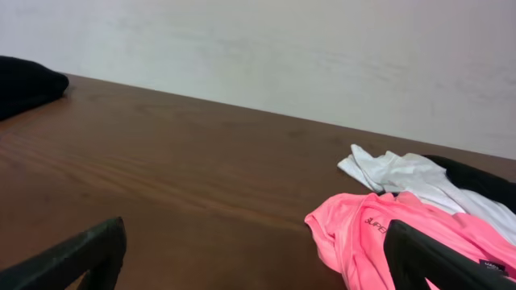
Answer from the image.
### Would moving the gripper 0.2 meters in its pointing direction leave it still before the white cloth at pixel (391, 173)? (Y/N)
Y

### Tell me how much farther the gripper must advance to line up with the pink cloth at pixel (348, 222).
About 0.157 meters

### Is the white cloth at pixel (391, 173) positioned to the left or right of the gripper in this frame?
Right

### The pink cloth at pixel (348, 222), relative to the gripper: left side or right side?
Right

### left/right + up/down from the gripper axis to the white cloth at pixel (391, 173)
0.216 meters to the right; 0.145 meters down

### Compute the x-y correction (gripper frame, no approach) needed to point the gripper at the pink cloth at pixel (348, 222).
0.103 meters to the right; 0.129 meters down

